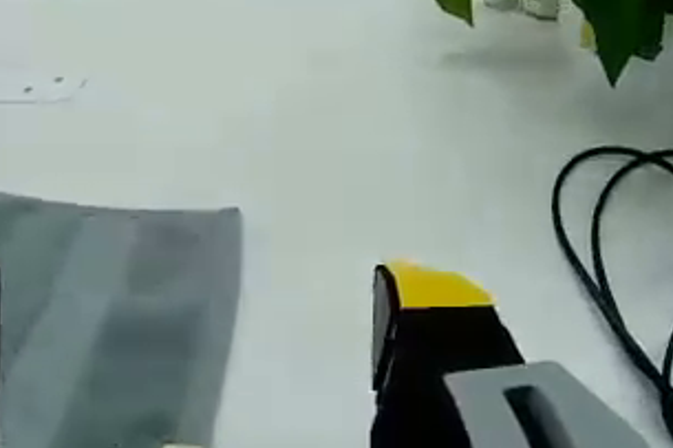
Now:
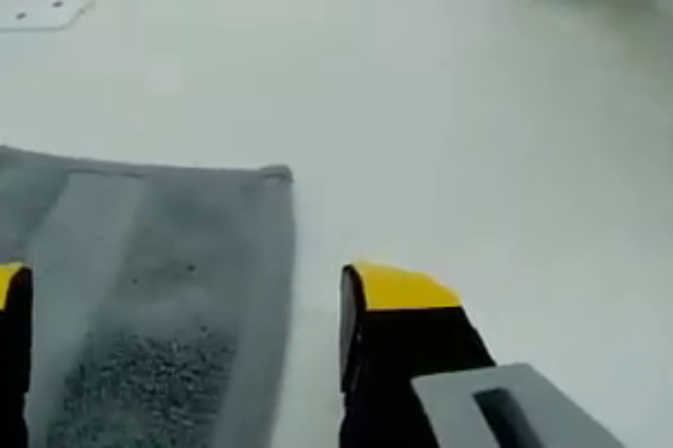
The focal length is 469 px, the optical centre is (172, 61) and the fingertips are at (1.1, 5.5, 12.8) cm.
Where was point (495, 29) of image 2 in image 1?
[415, 93]
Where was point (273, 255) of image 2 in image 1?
[225, 280]
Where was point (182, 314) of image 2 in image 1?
[150, 328]
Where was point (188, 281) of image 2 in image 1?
[157, 300]
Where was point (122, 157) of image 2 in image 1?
[118, 205]
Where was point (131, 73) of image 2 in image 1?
[122, 140]
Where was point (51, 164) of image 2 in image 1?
[65, 210]
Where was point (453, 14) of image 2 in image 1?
[377, 85]
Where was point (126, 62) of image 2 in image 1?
[119, 131]
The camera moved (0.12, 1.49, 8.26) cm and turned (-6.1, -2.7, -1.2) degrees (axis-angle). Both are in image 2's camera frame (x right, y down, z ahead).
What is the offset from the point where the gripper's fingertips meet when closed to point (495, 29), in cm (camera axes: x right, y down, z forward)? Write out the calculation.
Same point in image 1: (415, 93)
Lens distortion: too large to triangulate
Depth ≈ 23.0 cm
Right of the camera ≈ 19.2 cm
Down from the camera ≈ -1.9 cm
Offset = (right, down, depth) - fingertips = (19.2, -1.9, 23.0) - (1.1, 5.5, 12.8) = (18.1, -7.4, 10.2) cm
Between the fingers? no
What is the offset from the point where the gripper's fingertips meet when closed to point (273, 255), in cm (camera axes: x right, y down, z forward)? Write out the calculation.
Same point in image 1: (225, 280)
Lens distortion: too large to triangulate
Depth ≈ 14.8 cm
Right of the camera ≈ 3.5 cm
Down from the camera ≈ 6.7 cm
Offset = (right, down, depth) - fingertips = (3.5, 6.7, 14.8) - (1.1, 5.5, 12.8) = (2.4, 1.2, 2.0) cm
Between the fingers? no
